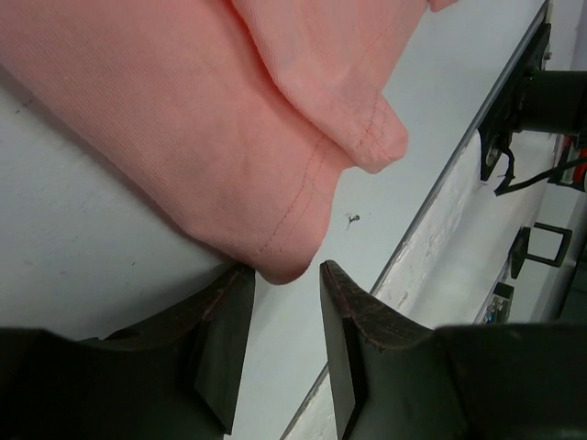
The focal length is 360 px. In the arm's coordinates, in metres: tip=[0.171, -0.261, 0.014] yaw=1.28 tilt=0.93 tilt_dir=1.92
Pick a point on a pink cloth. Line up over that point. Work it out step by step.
Pink cloth: at (235, 107)
Going straight down, the gripper lands at: (281, 264)
Error right in the image ≈ -0.017 m
Error up in the image ≈ 0.063 m
Image right, in the arm's axes = (cos(yaw), sin(yaw)) = (cos(1.28), sin(1.28)) = (0.287, 0.958)
Image up, in the arm's axes = (-sin(yaw), cos(yaw)) = (-0.958, 0.287)
Move = error right × image right + error up × image up = -0.017 × (0.287, 0.958) + 0.063 × (-0.958, 0.287) = (-0.065, 0.002) m
New position = tip + move = (0.171, -0.261) + (-0.065, 0.002) = (0.106, -0.259) m
Length of the move = √((-0.065)² + 0.002²) = 0.065 m
Lined up already (within 0.02 m)? 0.065 ≥ 0.02, so no
